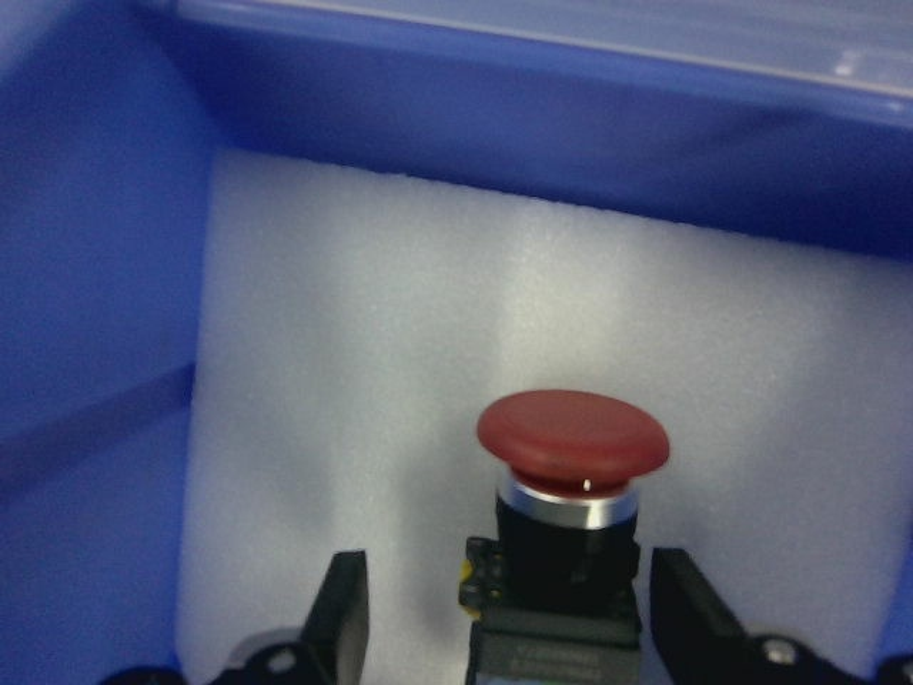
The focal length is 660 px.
wrist camera: gripper needs up or down to point at the red button?
In the picture, up.
